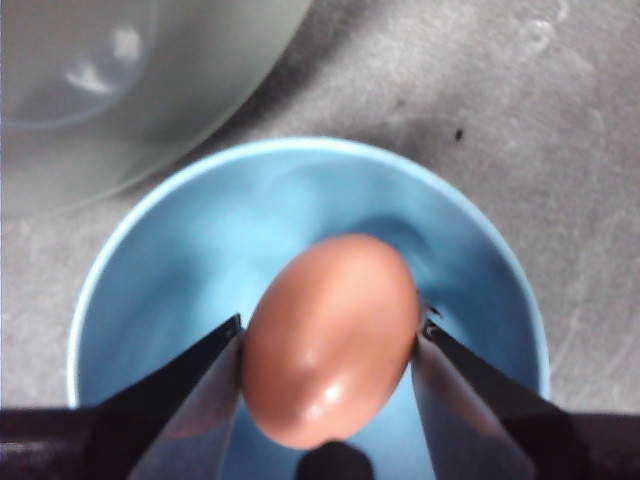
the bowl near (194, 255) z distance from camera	140 mm.
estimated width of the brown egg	41 mm.
